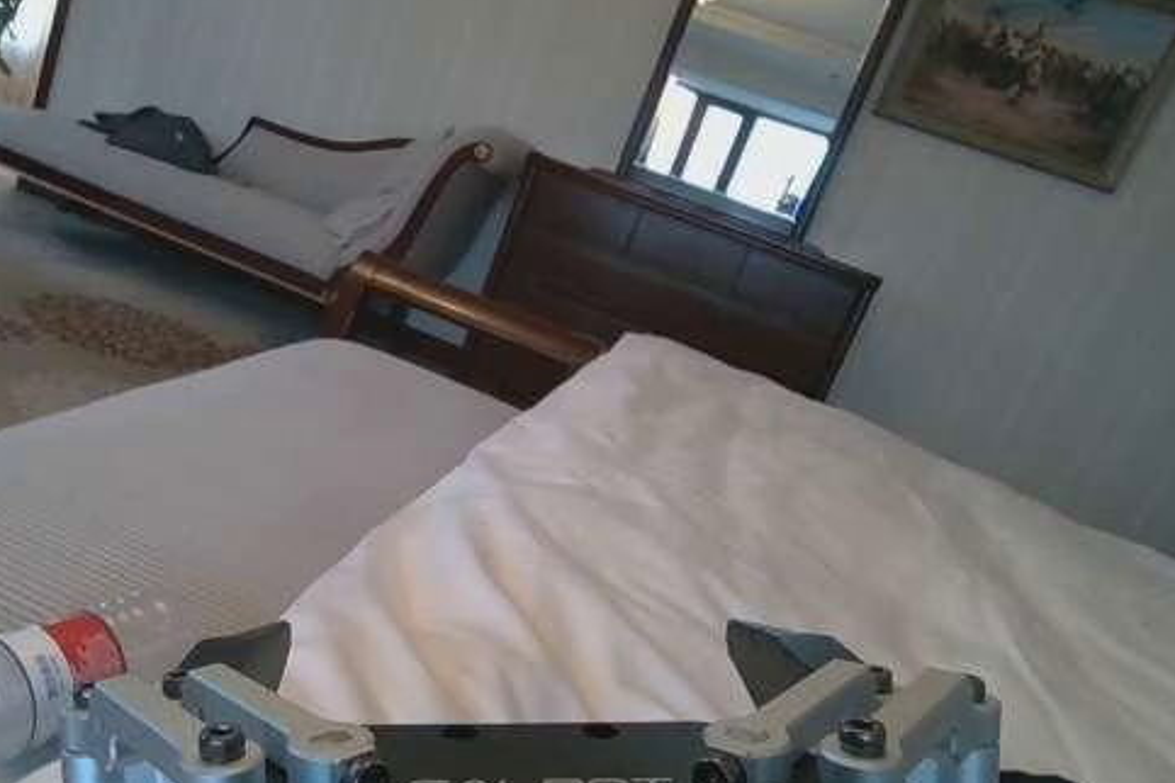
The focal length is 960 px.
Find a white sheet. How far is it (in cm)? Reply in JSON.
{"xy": [565, 579], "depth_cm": 52.7}
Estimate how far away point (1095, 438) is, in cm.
313.8
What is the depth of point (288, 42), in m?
3.552
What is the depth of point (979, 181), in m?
3.089
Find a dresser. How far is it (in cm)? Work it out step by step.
Pixel: (604, 256)
Edges: (508, 221), (849, 345)
Apparent size = sqrt((849 - 508)^2 + (345 - 221)^2) = 363 px
True size: about 110.9 cm
Distance = focal length * true size / apparent size = 960 * 110.9 / 363 = 293.3 cm
